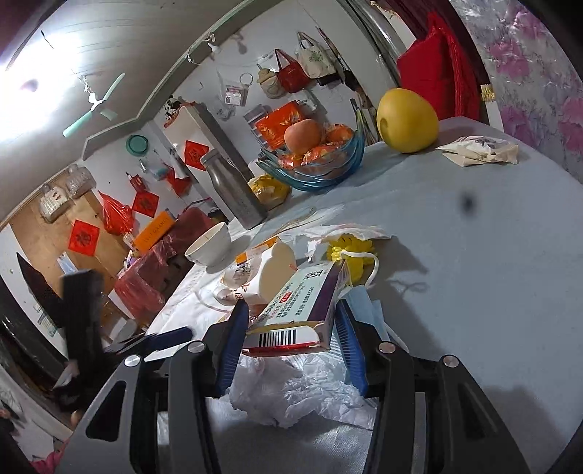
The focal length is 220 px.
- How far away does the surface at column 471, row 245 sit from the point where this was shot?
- The surface at column 471, row 245 sits about 6.0 inches away.
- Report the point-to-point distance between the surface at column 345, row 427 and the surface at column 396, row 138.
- Close to 16.6 inches.
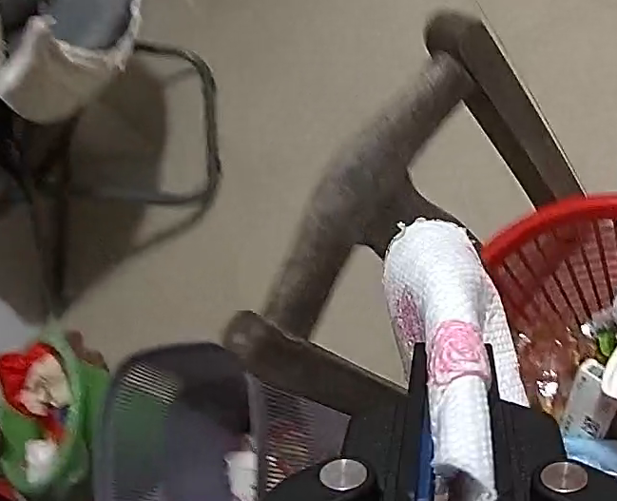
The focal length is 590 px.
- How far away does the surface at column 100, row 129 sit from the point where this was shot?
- The surface at column 100, row 129 sits about 61.5 inches away.
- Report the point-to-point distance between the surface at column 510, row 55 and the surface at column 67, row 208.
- Close to 45.6 inches.
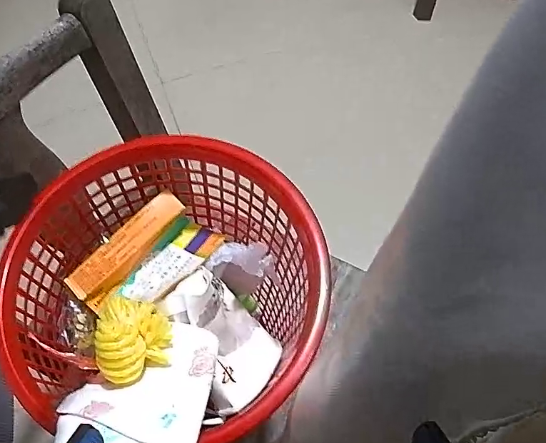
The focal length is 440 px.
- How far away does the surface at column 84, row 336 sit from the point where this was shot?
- The surface at column 84, row 336 sits about 11.6 inches away.
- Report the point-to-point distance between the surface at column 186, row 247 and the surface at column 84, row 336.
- Close to 4.0 inches.
